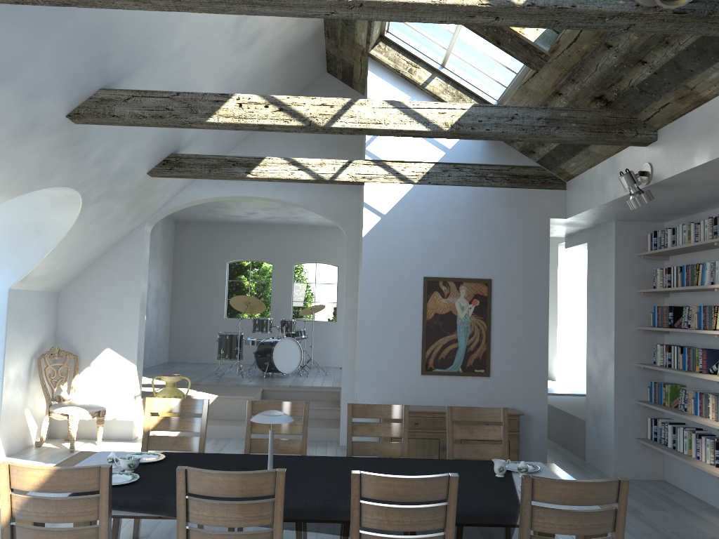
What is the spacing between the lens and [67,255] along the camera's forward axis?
7.06 meters

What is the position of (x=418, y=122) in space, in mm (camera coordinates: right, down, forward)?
(453, -1136, 4808)

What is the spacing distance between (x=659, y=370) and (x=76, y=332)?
687 centimetres

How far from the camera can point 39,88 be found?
4243 mm

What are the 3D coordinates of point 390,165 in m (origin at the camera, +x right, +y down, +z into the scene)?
(0.33, -1.14, 6.79)

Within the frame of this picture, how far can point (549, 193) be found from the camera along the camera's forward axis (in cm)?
680

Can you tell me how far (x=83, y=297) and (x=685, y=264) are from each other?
6.98m

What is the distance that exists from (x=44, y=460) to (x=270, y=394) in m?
3.45

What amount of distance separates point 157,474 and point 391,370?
136 inches

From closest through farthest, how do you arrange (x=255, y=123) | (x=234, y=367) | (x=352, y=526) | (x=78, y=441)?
(x=352, y=526), (x=255, y=123), (x=78, y=441), (x=234, y=367)

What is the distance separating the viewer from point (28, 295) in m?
7.07

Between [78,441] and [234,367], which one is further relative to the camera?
[234,367]

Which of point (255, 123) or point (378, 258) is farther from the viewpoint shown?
point (378, 258)

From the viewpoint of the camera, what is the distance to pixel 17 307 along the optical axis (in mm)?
6836

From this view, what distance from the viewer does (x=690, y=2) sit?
2868 millimetres

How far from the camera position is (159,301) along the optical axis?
40.0 feet

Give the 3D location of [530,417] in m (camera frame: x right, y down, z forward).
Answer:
(1.82, 1.58, 6.64)

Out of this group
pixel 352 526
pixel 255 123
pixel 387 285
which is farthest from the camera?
pixel 387 285

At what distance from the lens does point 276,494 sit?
2670mm

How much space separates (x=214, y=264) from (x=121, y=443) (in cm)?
593

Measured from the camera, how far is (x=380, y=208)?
6.74 m

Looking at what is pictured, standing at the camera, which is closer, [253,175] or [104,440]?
[253,175]

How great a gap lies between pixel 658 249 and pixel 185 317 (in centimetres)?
949
